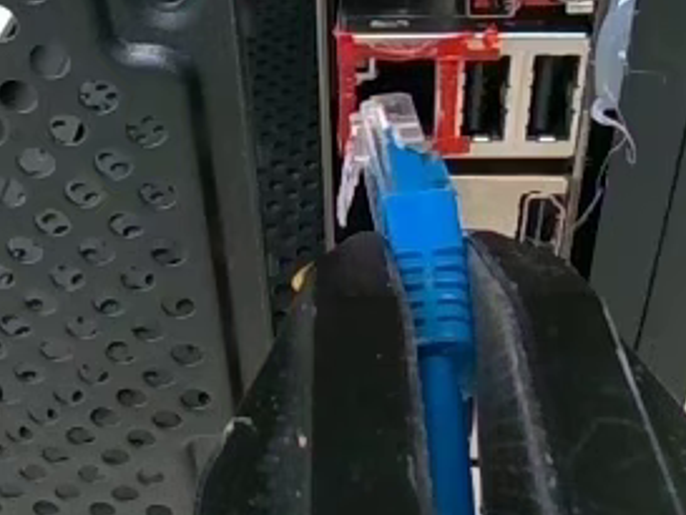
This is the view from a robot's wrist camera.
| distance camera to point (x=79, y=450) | 17.7 cm |
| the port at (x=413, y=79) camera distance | 13.2 cm |
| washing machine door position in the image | Not in frame |
